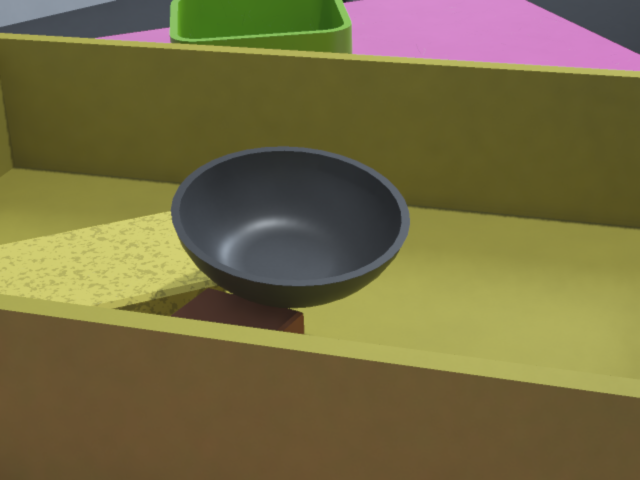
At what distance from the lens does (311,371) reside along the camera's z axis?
336 millimetres

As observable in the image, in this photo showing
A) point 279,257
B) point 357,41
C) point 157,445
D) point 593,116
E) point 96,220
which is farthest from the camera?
point 357,41

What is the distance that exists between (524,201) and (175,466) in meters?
0.260

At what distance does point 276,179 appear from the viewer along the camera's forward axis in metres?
0.460

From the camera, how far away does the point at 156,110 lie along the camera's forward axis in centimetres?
61.1

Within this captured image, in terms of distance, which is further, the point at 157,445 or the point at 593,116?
the point at 593,116

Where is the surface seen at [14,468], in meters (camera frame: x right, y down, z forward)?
(-0.099, 0.074, 0.391)

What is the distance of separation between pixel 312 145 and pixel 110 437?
9.93 inches

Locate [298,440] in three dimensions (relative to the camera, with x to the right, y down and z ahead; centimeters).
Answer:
(-0.6, 5.8, 34.8)

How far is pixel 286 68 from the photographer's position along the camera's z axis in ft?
1.895

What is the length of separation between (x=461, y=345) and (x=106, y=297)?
5.43 inches

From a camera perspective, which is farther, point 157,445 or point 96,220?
point 96,220

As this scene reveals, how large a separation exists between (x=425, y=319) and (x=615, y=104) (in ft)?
0.445

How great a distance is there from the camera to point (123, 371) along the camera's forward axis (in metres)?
0.358

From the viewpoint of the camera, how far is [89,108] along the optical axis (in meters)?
0.623

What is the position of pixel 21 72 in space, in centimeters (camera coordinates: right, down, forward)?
(-15.5, -8.7, 62.7)

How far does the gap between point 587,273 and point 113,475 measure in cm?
23.5

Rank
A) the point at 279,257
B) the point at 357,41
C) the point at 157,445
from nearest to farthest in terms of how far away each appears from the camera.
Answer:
the point at 157,445 < the point at 279,257 < the point at 357,41

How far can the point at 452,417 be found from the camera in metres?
0.327

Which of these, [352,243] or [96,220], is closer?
[352,243]

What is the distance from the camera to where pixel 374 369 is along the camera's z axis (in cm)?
32.9

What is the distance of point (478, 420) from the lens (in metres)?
0.325

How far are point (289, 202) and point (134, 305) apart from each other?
70 millimetres
